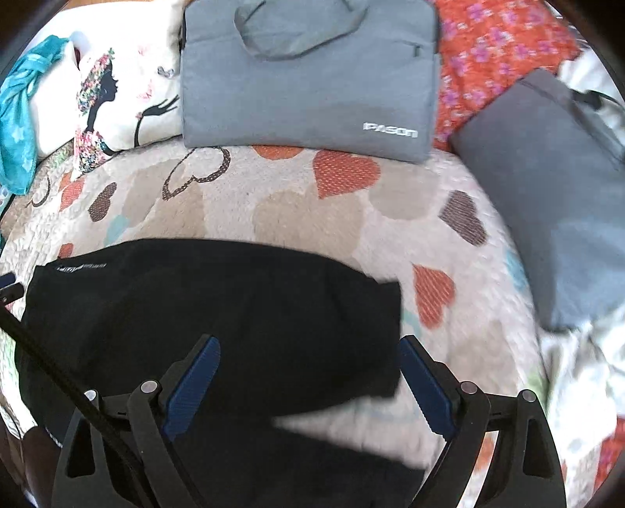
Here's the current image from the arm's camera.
nearer of the pants at <219, 305> and the spot at <202, 91>: the pants at <219, 305>
nearer of the spot at <336, 319> and the spot at <346, 122>: the spot at <336, 319>
nearer of the spot at <239, 407> and the spot at <367, 279>: the spot at <239, 407>
nearer of the spot at <224, 467> and the spot at <322, 233>: the spot at <224, 467>
the pants at <219, 305> / the spot at <224, 467> distance: 13.7 centimeters
spatial distance the spot at <346, 122> to the spot at <367, 279>: 21.2 centimeters
